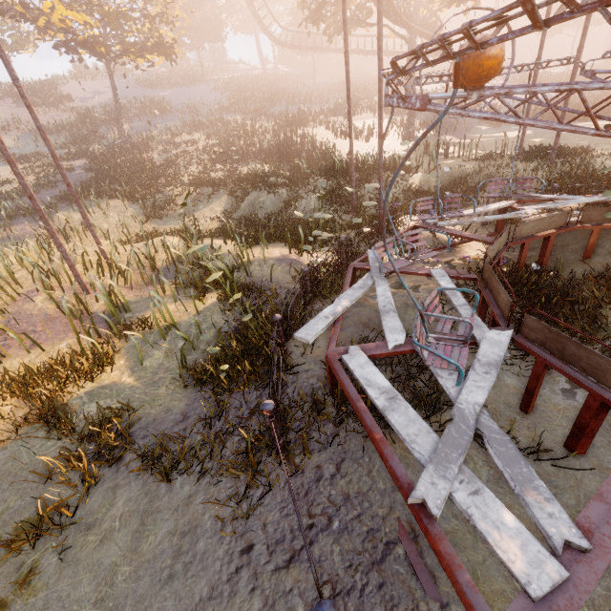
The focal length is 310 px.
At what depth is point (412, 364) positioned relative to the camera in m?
5.77

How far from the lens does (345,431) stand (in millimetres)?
4410

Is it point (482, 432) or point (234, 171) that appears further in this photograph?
point (234, 171)

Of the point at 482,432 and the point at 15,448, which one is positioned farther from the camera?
the point at 15,448

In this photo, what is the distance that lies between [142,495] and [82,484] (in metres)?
0.99

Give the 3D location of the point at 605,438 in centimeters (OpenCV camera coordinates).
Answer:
(410, 182, 417)

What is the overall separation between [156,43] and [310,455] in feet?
101

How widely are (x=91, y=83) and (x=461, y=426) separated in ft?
215

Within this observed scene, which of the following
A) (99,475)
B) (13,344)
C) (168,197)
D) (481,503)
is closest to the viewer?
(481,503)

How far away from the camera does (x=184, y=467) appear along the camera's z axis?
408 cm

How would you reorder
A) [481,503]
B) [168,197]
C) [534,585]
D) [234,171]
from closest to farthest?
[534,585], [481,503], [168,197], [234,171]

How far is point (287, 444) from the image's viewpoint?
4.42 metres

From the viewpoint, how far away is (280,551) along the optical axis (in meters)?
3.28

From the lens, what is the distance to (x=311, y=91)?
42.2 meters

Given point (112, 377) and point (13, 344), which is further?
point (13, 344)

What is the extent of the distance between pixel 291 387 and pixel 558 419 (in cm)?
402

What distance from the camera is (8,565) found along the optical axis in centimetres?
350

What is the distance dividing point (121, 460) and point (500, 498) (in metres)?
5.11

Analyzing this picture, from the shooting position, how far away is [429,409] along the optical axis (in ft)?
15.6

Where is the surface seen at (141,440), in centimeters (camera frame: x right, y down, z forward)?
(-252, 208, 471)

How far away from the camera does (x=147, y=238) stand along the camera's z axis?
13.9 m

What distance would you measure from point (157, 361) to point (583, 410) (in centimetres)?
726

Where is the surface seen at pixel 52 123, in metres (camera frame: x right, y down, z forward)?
(-24.97, -17.92, 30.09)
